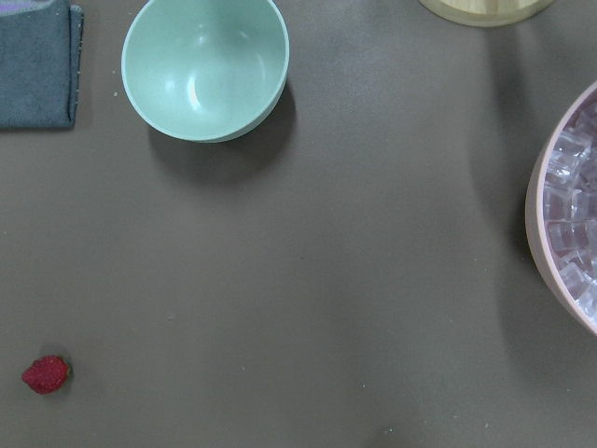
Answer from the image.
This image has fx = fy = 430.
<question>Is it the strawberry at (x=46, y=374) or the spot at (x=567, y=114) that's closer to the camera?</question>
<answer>The spot at (x=567, y=114).</answer>
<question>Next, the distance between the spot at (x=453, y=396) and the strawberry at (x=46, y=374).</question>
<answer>33.9cm.</answer>
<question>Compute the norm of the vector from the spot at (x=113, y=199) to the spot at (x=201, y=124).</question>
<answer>10.7cm.</answer>
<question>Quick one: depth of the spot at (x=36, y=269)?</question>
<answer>39.4cm.</answer>
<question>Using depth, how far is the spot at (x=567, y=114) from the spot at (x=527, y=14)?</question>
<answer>15.2cm.</answer>
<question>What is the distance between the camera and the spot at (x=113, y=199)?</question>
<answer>39.0cm.</answer>
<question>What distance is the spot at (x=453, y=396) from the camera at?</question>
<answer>34.0cm.</answer>
